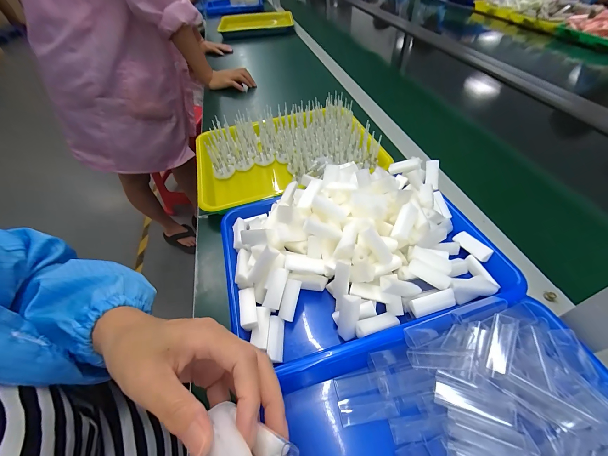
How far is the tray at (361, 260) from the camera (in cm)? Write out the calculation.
Opposite edges: (232, 330), (488, 246)
Physical size ≈ 34.4 cm
Size in pixels = √((488 − 232)² + (330 − 246)²) = 269 px
Focal length ≈ 260 px
Depth = focal length × physical size ÷ size in pixels = 260 × 34.4 ÷ 269 = 33.2 cm
